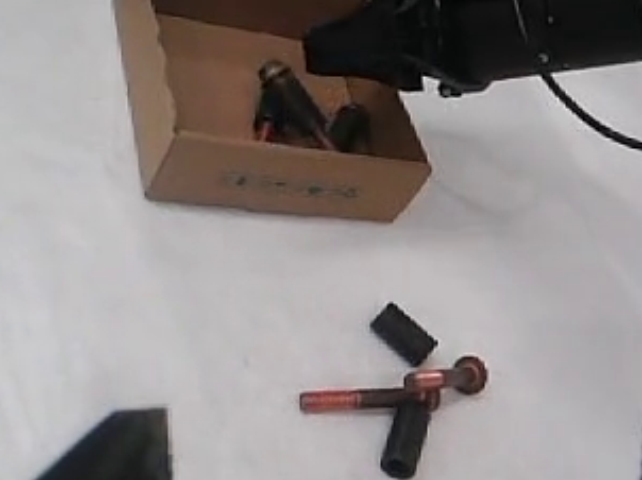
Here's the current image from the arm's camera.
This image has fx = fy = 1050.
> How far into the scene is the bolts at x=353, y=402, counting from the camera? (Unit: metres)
0.534 m
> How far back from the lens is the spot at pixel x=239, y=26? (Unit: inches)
26.8 in
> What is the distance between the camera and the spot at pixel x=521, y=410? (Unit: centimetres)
58.7 cm
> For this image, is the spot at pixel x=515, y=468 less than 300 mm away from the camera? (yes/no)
No
